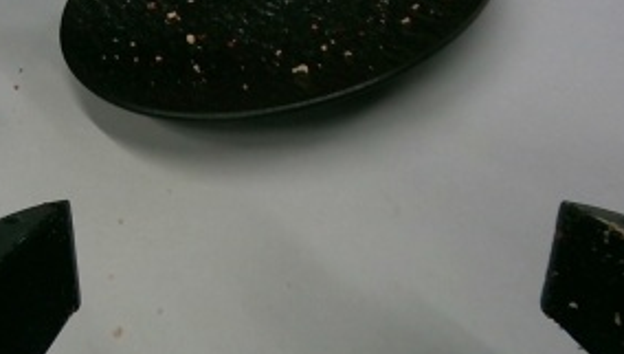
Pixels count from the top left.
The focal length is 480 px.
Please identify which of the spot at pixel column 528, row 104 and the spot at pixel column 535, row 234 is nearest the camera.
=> The spot at pixel column 535, row 234
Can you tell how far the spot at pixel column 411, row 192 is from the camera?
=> About 164 mm
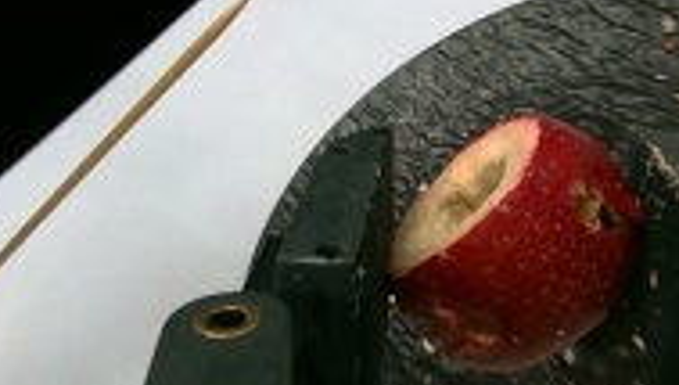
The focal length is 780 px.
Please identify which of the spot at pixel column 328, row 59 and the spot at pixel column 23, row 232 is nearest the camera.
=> The spot at pixel column 328, row 59
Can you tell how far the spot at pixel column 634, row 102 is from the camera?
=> About 253 mm
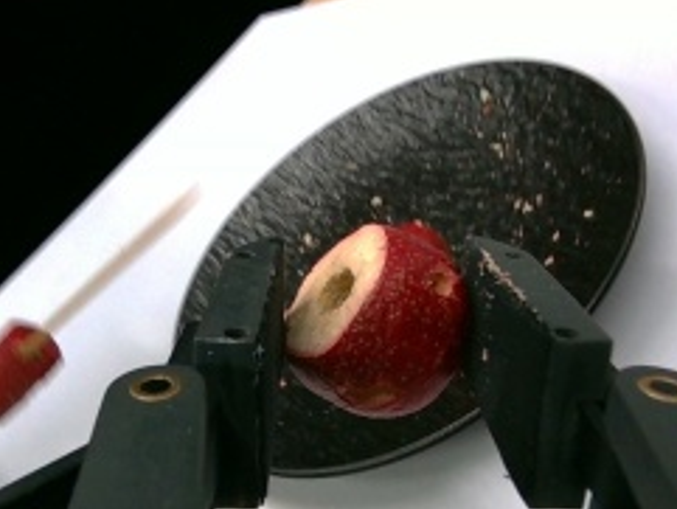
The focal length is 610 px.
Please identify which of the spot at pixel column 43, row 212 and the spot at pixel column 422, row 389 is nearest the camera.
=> The spot at pixel column 422, row 389
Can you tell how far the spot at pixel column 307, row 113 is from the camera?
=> About 421 mm
